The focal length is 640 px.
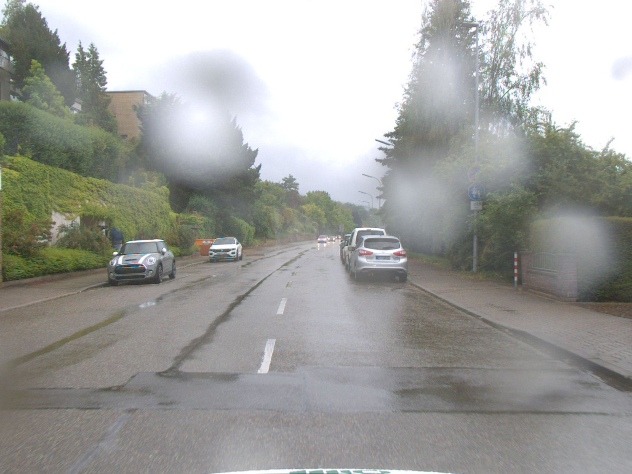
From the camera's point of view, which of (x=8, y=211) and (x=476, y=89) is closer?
(x=8, y=211)

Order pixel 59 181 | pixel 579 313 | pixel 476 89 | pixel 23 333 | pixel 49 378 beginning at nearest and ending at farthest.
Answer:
pixel 49 378
pixel 23 333
pixel 579 313
pixel 59 181
pixel 476 89

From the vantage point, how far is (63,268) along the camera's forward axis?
76.2 feet

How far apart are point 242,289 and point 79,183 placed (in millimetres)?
15845

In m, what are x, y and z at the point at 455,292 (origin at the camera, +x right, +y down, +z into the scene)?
(3.68, 1.39, 16.85)

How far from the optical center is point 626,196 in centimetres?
2020

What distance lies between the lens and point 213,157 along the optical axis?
61.6m

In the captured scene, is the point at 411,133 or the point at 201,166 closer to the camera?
the point at 411,133

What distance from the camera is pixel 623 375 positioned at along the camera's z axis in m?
7.12

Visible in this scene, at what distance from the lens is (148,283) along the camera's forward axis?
2055cm

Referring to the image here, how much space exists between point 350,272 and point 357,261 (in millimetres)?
3416

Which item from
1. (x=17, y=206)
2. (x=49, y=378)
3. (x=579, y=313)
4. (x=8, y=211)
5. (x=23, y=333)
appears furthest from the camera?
(x=17, y=206)

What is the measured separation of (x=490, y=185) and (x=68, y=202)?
59.0ft

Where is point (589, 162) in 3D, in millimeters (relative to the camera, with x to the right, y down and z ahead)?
(9084, -2373, 21334)

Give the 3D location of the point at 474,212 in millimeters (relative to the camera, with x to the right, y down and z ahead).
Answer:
(5188, -769, 20904)

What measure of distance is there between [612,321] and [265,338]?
227 inches

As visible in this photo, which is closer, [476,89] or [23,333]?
[23,333]

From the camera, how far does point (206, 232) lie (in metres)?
58.4

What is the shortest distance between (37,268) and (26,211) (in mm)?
2114

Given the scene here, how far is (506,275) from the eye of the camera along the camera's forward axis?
69.0 ft

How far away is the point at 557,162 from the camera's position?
1934 centimetres

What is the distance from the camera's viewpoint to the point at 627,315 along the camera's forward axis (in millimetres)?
11628

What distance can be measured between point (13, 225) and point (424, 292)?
43.7 ft
